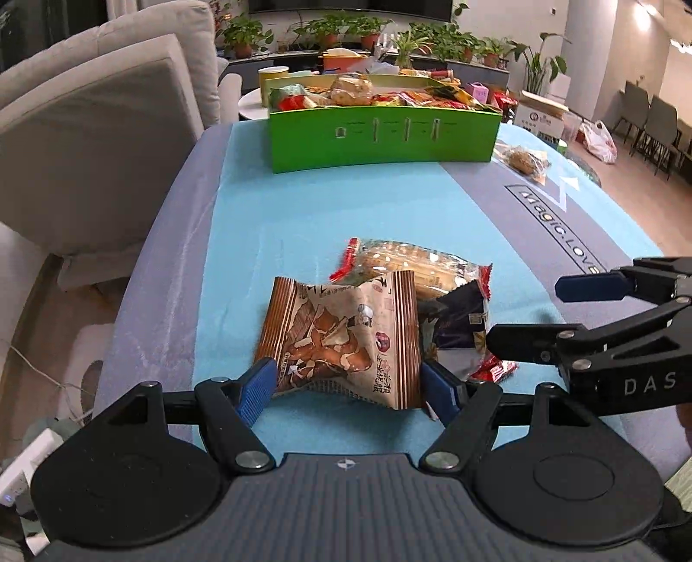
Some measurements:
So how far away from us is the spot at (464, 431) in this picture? I'd estimate 7.0 centimetres.
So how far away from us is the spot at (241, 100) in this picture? I'd estimate 88.6 centimetres.
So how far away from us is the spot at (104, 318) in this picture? I'd estimate 79.0 centimetres.
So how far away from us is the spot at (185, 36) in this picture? I'd estimate 35.5 centimetres.
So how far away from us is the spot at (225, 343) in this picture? I'd estimate 18.6 centimetres.
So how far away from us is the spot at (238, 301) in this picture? I'd estimate 20.8 centimetres.
